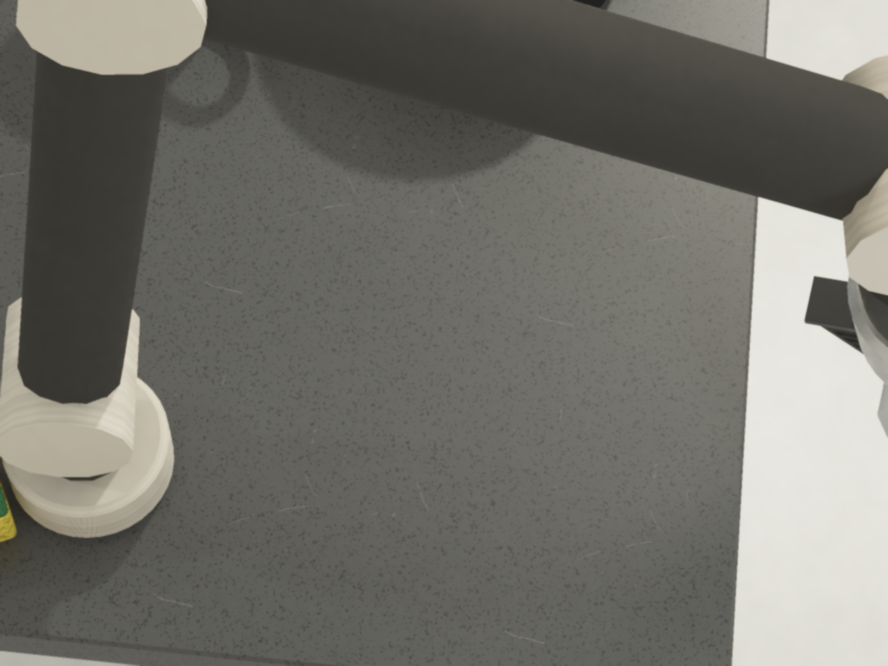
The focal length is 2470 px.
In the comparison between point (842, 275) and point (135, 431), the closer to the camera is point (135, 431).
By my estimate, point (742, 502) is 2.14 m from the camera.
Comparing point (546, 264) with point (755, 101), the object at greater depth is point (546, 264).
Point (63, 440) has a depth from the camera of 1.15 m.
